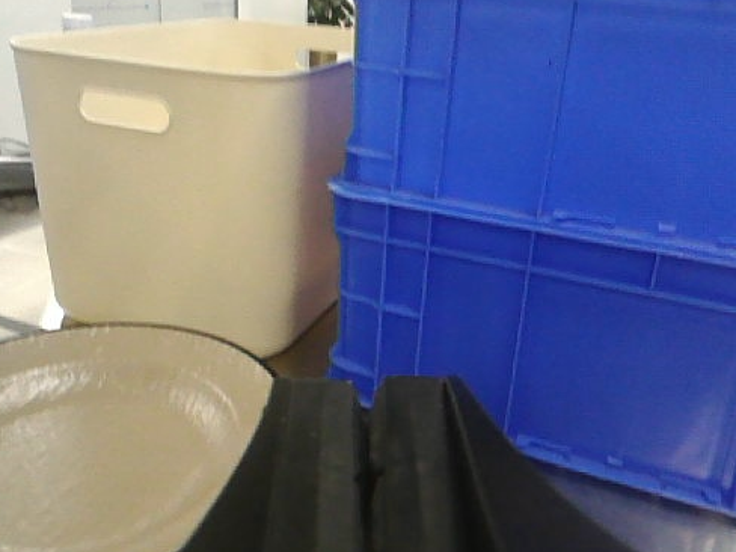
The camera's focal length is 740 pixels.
point column 439, row 46 depth estimate ... 43.4cm
depth reading for point column 136, row 383 ... 46.0cm
point column 52, row 397 distance from viewpoint ... 44.6cm
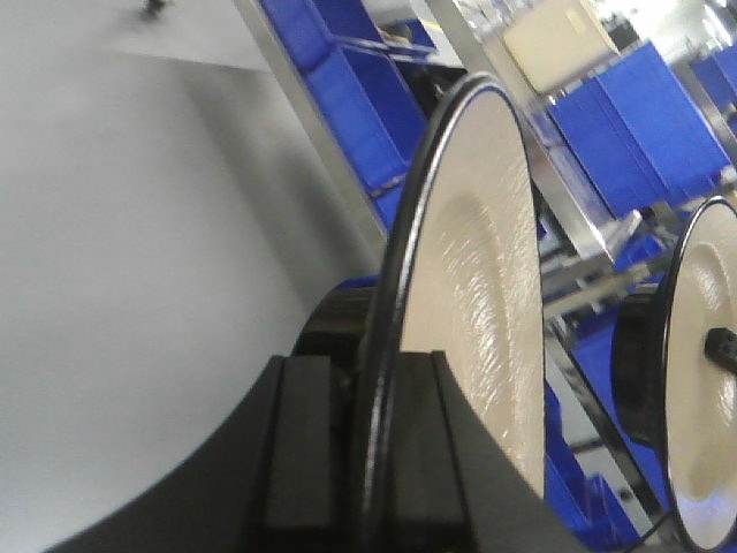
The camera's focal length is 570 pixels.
point column 478, row 237 depth estimate ... 19.4cm
depth reading for point column 114, row 240 ... 143.1cm
point column 716, row 471 distance from viewpoint ... 40.8cm
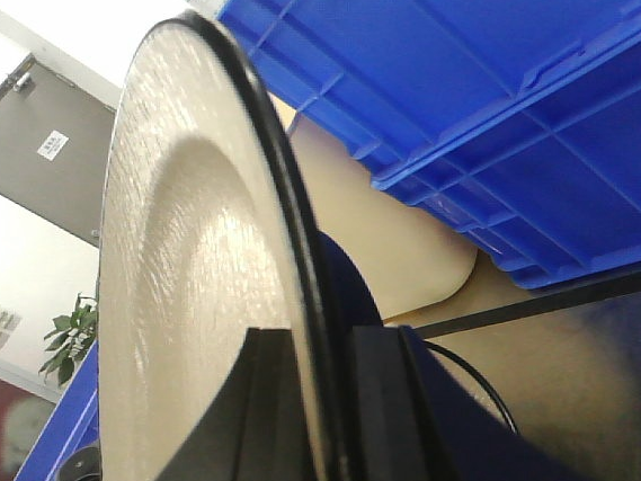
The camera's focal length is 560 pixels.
point column 197, row 344 depth estimate ... 20.9cm
depth reading for point column 420, row 70 ... 31.9cm
point column 611, row 27 distance from viewpoint ... 26.8cm
